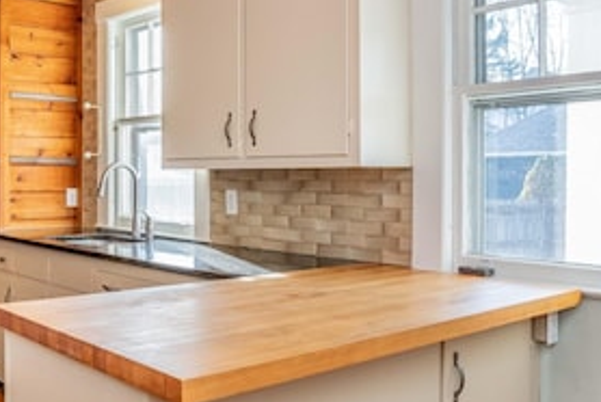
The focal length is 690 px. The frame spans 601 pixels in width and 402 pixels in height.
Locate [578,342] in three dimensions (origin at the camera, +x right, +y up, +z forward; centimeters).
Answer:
(79, -41, 225)

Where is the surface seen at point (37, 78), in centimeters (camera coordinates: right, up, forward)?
(-172, 80, 425)

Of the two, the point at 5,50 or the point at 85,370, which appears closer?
the point at 85,370

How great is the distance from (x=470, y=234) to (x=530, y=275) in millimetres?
228

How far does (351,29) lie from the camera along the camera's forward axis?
238cm

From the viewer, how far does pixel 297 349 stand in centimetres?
134

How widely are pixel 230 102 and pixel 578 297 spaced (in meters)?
1.38

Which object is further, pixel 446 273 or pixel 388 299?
pixel 446 273

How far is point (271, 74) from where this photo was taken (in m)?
2.60

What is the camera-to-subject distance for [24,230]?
389 centimetres

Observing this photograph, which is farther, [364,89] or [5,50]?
[5,50]

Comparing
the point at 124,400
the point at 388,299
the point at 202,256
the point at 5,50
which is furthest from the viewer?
the point at 5,50

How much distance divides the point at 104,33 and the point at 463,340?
311 cm

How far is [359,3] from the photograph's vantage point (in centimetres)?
235

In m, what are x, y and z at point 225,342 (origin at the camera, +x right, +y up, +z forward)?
(-0.15, -0.28, 1.36)

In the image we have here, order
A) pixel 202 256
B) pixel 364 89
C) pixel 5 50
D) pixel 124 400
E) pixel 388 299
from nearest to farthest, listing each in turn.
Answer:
1. pixel 124 400
2. pixel 388 299
3. pixel 364 89
4. pixel 202 256
5. pixel 5 50

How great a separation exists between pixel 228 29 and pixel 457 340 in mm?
1515

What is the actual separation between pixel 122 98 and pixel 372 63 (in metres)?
2.22

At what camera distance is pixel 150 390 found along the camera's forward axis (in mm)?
1148

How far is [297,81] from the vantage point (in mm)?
2525

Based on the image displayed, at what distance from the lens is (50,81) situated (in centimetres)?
431

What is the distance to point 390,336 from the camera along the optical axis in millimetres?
1501

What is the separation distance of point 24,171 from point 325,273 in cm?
265
